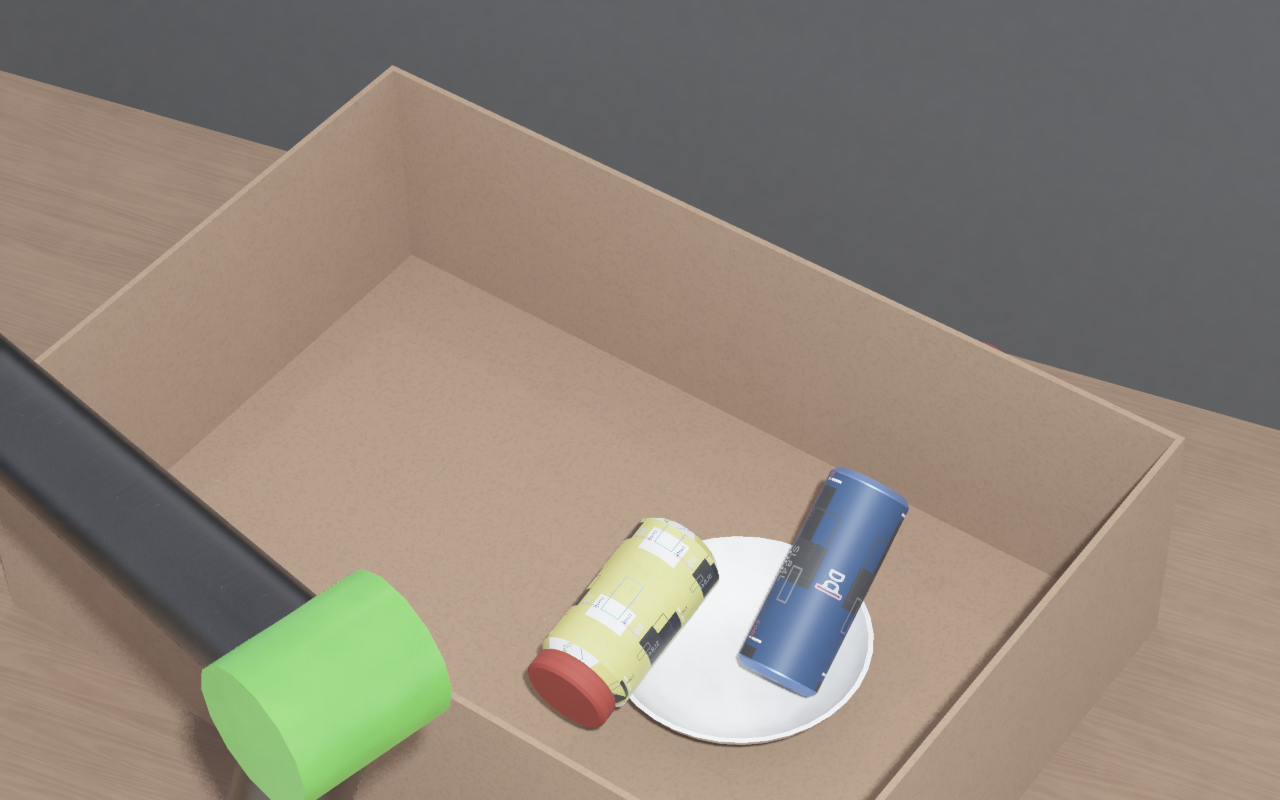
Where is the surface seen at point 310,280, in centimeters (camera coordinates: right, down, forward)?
(-22.2, -8.1, 207.2)

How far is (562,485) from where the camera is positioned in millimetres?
2009

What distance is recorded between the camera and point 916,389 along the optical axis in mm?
1914

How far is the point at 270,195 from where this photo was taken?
1990 mm

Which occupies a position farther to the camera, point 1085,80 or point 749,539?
point 1085,80

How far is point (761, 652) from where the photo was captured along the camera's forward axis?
6.035ft

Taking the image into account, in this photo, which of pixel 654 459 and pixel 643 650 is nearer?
pixel 643 650

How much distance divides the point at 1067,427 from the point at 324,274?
1.759 ft

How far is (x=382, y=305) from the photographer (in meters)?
2.131

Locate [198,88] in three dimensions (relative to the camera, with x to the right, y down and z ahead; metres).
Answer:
(-0.380, -0.268, 2.648)

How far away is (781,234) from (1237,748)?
756 mm

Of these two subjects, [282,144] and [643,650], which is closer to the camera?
[643,650]

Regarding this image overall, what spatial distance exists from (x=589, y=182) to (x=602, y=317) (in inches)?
4.66

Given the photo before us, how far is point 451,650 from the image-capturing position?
1912 mm

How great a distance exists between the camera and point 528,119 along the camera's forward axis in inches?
98.68

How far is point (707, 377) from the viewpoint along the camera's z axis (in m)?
2.041

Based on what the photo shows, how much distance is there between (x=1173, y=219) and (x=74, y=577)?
889 mm

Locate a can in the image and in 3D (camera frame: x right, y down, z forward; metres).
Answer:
(824, 581), at (0.110, 0.109, 1.839)
